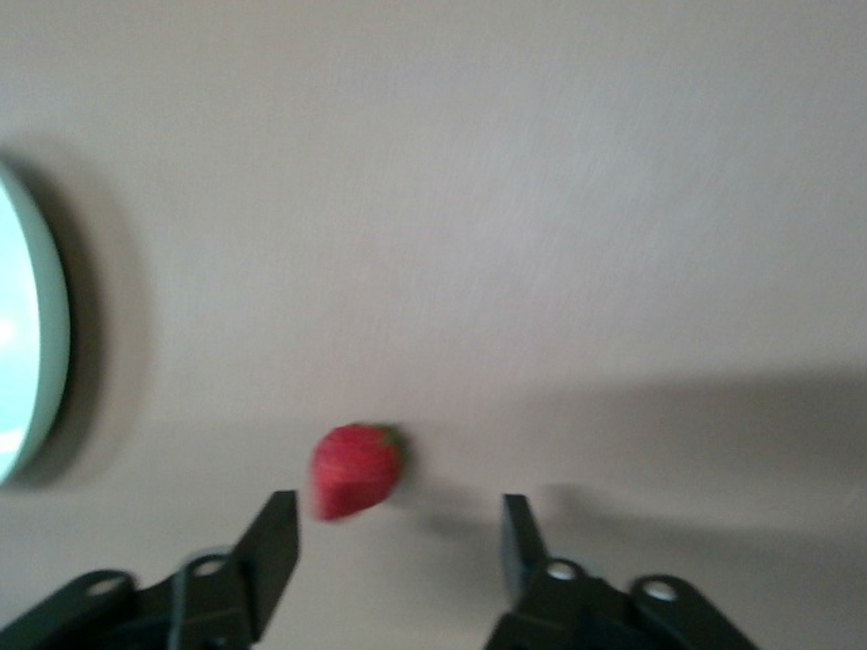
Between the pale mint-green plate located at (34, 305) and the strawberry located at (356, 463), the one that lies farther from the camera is the pale mint-green plate.
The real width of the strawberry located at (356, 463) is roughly 3 centimeters.
